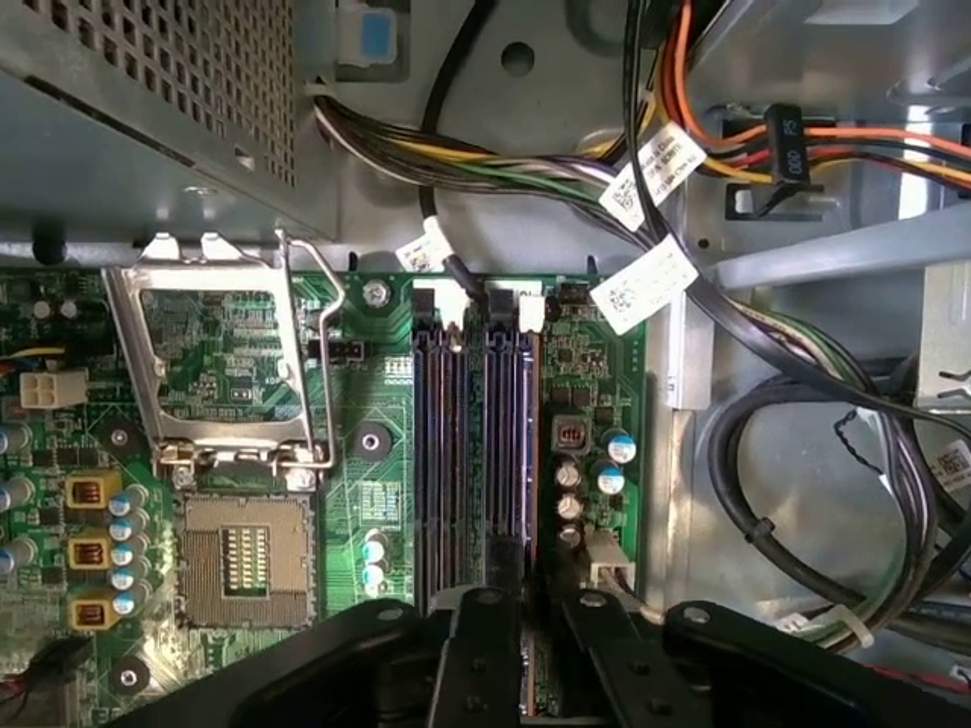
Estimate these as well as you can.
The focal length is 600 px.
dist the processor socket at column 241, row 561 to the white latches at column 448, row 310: 10.0 cm.
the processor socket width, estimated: 4.0 cm.
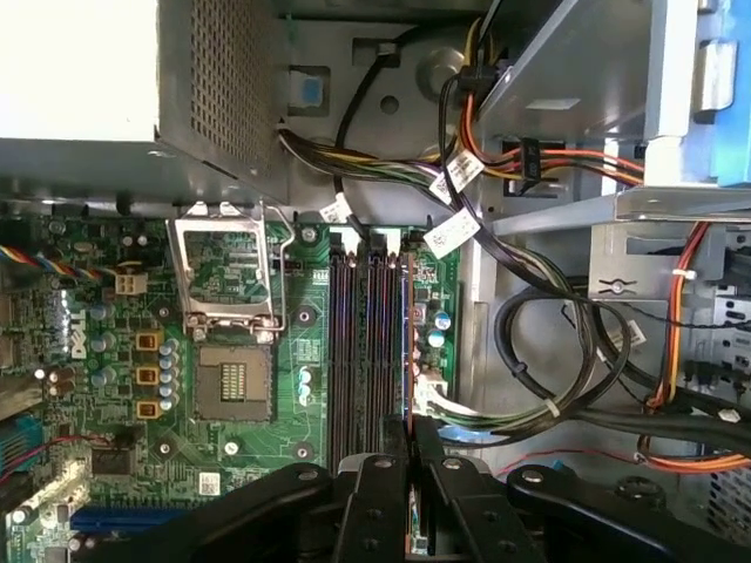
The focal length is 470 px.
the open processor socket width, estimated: 4.0 cm.
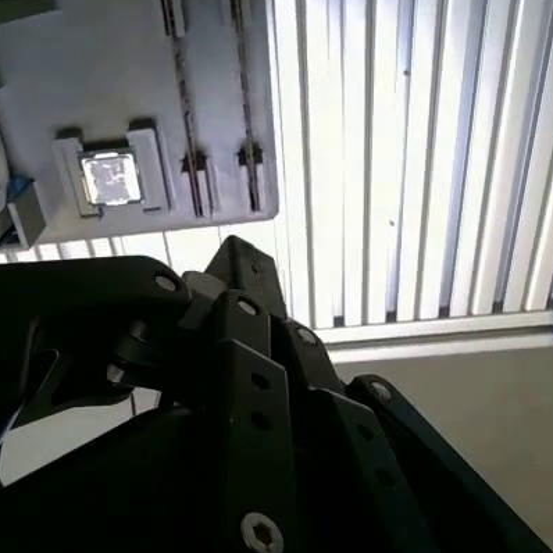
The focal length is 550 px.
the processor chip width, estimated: 3.4 cm.
